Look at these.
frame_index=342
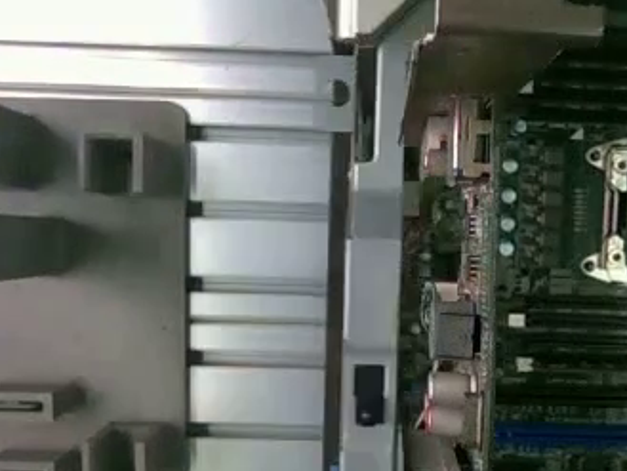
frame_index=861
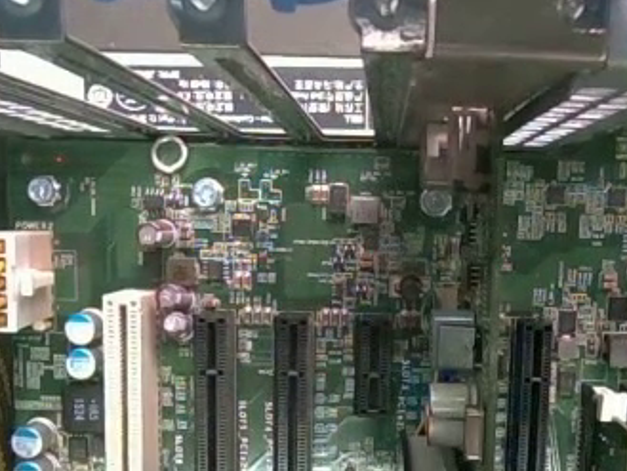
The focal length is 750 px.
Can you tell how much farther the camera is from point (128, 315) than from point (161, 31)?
9.5 cm.
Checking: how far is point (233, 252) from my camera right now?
19.8 cm.
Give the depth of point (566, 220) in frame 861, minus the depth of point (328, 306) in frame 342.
-21.4 cm.
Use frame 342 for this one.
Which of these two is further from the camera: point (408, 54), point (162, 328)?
Point (162, 328).
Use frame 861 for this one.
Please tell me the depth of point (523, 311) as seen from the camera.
19.1 cm.
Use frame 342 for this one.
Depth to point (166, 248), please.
40.9 cm.
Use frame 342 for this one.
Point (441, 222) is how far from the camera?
37.8 cm.
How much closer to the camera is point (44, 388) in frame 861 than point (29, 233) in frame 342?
17.0 cm.
